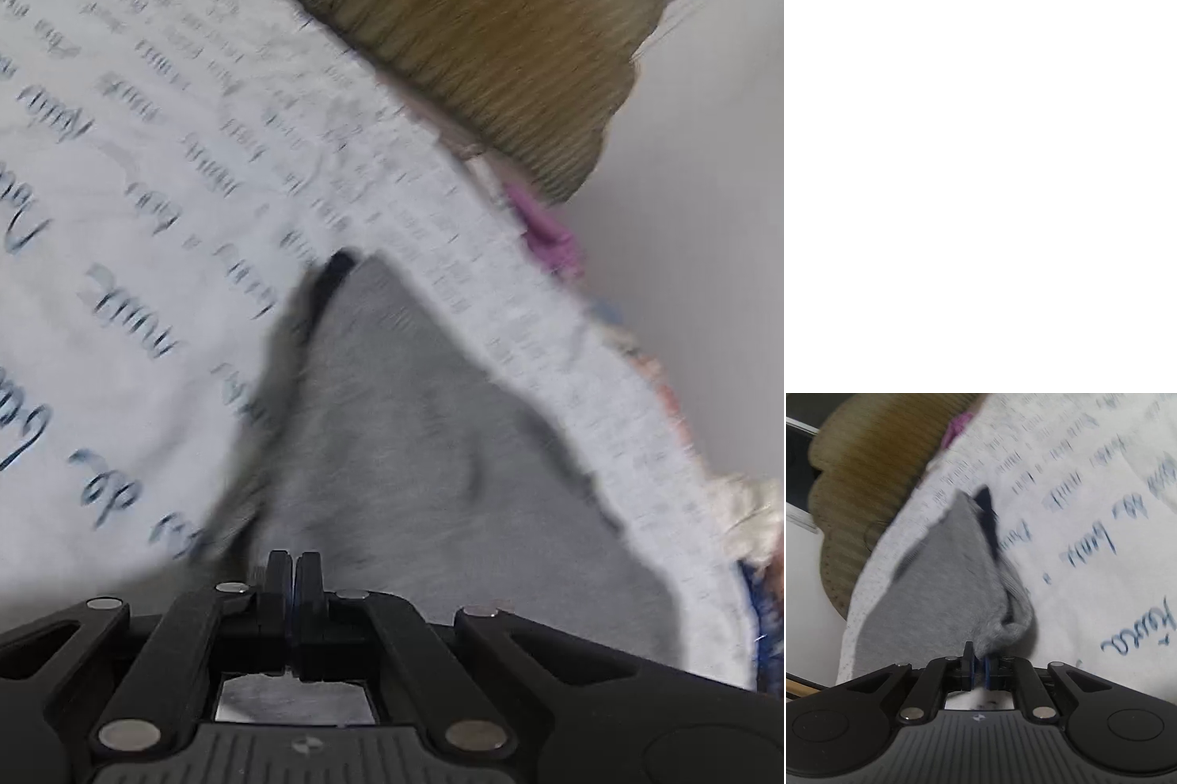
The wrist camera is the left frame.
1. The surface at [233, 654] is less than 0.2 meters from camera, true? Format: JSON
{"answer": true}
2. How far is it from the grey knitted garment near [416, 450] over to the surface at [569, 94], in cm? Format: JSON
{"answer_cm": 163.8}
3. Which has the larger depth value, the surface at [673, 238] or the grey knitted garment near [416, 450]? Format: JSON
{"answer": "surface at [673, 238]"}
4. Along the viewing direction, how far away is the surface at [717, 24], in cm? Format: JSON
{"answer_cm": 156.1}
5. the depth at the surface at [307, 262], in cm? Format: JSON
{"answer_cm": 31.3}
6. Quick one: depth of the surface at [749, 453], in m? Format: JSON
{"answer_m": 1.925}
